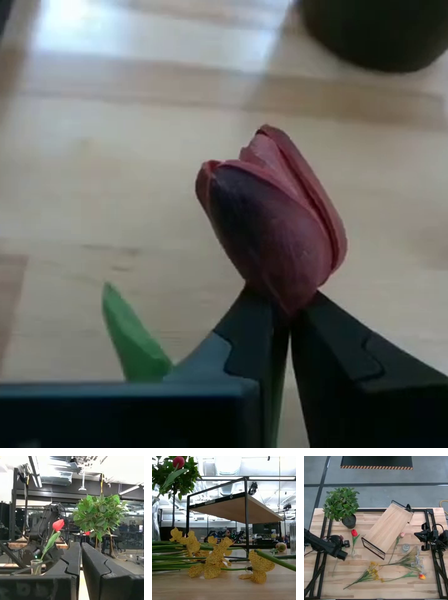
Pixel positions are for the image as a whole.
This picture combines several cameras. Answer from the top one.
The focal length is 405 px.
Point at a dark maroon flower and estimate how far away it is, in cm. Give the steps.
Position in the image: (275, 236)
Endpoints: (236, 160), (318, 288)
Span in pixels = √((318 − 236)² + (288 − 160)²) = 152 px
Actual span ≈ 3.4 cm
Depth = focal length × actual span / span in pixels = 405 × 3.4 / 152 = 9.1 cm
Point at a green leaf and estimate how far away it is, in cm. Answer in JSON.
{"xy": [132, 339], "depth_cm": 13.4}
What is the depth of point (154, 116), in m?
0.174
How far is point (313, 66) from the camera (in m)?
0.198
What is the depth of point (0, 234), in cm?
14.6
